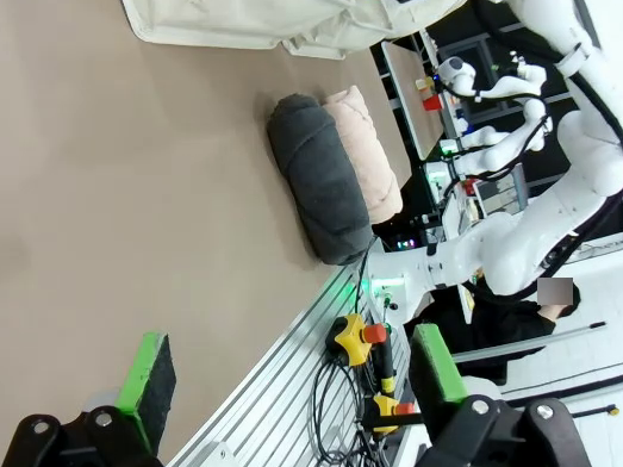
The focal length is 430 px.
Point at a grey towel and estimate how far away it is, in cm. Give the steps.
Position in the image: (318, 174)
Edge pixels: (290, 191), (351, 166)
Size in pixels = √((351 - 290)² + (191 - 166)²) = 66 px
Physical size ≈ 7.8 cm
Depth = focal length · physical size / size in pixels = 430 · 7.8 / 66 = 50.8 cm
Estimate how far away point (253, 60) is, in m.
0.52
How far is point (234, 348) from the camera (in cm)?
36.7
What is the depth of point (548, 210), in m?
0.79
